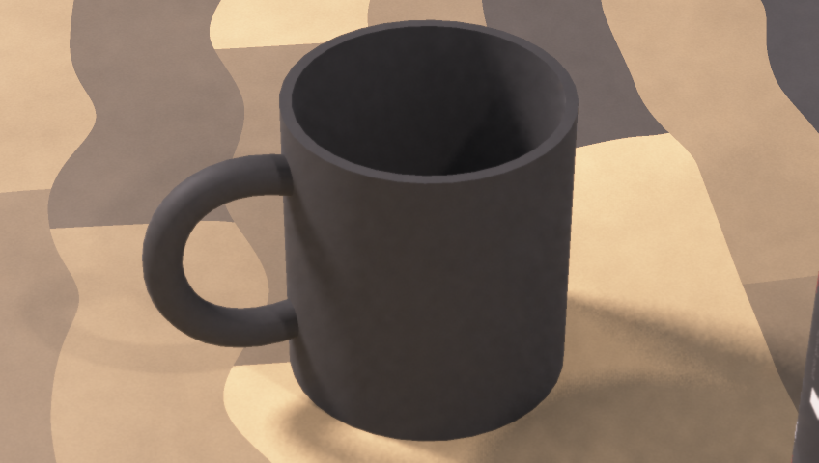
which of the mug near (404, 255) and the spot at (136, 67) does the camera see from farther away The spot at (136, 67)
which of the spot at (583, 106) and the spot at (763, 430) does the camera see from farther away The spot at (583, 106)
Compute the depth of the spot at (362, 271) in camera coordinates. About 51.2 centimetres
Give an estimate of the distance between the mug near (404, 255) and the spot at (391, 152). About 6.9 centimetres
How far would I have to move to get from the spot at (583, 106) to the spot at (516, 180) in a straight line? About 16.7 centimetres
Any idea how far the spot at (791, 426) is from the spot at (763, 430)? About 0.7 centimetres
